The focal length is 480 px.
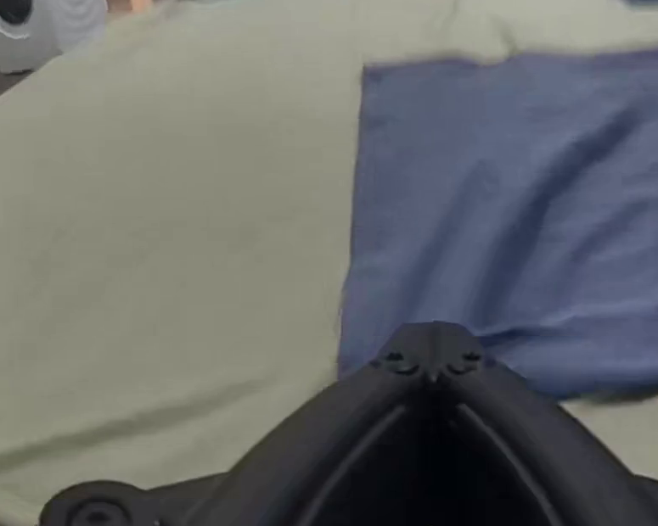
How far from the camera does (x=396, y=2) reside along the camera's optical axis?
79.1 centimetres

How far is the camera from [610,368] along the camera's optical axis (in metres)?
0.222

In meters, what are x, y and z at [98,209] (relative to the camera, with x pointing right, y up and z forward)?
(-0.210, 0.037, 0.413)

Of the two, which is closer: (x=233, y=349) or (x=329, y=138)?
(x=233, y=349)

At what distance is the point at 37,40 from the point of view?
2264 mm

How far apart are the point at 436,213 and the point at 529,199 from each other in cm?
6.8

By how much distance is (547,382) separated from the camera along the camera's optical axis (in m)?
0.229

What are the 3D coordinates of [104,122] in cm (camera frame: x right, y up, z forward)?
(-29.2, 15.7, 56.2)

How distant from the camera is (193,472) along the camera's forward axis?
228 millimetres

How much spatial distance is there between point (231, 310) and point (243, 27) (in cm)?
67.2

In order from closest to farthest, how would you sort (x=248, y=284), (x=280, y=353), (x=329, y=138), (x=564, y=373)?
(x=564, y=373) < (x=280, y=353) < (x=248, y=284) < (x=329, y=138)

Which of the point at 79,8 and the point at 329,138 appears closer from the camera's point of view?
the point at 329,138

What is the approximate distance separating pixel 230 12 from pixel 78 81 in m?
0.372

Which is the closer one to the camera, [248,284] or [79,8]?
[248,284]

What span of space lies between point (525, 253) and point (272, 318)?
0.536ft

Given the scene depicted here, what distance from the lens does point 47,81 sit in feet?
2.470

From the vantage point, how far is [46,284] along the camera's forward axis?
13.68 inches

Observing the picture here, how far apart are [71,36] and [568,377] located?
9.705 ft

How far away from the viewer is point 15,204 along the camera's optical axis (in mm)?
444

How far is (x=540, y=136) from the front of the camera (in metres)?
0.384

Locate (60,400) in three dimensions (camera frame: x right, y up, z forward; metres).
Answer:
(-0.163, -0.092, 0.268)

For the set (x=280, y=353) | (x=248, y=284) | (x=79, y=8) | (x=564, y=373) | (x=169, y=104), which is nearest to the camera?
(x=564, y=373)

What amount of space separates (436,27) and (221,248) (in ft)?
1.715
